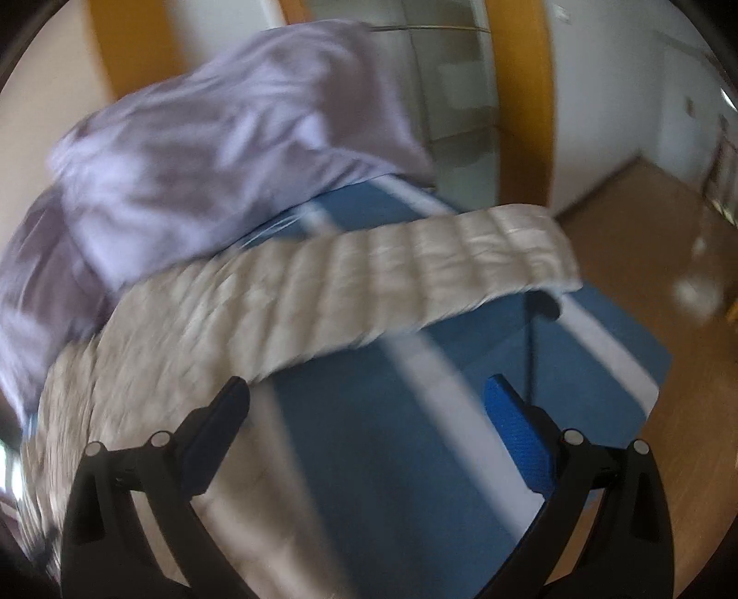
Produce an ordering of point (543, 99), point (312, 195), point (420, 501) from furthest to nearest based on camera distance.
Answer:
point (543, 99), point (312, 195), point (420, 501)

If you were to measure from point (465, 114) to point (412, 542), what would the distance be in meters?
1.372

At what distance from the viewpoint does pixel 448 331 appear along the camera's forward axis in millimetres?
217

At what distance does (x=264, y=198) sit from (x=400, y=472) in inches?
14.81

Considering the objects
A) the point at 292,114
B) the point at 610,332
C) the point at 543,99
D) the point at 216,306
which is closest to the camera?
the point at 610,332

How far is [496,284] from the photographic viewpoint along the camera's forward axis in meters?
0.203

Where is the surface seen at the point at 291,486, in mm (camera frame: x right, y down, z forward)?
(-52, 127, 160)

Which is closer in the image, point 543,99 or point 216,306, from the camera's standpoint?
point 216,306

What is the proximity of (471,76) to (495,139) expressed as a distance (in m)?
0.379

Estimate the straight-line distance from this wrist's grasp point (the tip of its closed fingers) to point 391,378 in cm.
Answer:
7.7

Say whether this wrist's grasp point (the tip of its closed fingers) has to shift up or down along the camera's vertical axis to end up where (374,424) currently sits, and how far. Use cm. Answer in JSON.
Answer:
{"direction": "down", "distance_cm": 4.7}

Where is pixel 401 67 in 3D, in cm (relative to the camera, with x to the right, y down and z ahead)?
(11.9, -84.0, 75.2)

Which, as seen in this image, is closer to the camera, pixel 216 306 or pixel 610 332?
pixel 610 332

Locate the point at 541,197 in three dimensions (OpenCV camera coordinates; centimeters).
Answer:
(89.4, -53.9, 118.9)

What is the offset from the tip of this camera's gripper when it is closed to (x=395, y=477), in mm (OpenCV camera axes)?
(16, 75, 25)

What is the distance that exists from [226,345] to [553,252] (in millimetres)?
299

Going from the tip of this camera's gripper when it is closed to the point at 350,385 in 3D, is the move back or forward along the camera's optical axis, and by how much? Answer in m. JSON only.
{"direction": "forward", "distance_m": 0.077}

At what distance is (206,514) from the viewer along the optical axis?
126 millimetres

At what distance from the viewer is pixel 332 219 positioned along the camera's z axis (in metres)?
0.370

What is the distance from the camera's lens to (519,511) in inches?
4.67

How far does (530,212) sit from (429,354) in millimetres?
189

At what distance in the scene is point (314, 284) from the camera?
0.843ft

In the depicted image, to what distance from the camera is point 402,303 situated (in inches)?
8.56

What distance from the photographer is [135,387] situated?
0.221 meters

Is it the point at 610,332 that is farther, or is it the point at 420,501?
the point at 610,332

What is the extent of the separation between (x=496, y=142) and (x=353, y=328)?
56.94 inches

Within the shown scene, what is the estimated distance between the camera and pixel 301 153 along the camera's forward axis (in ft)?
1.232
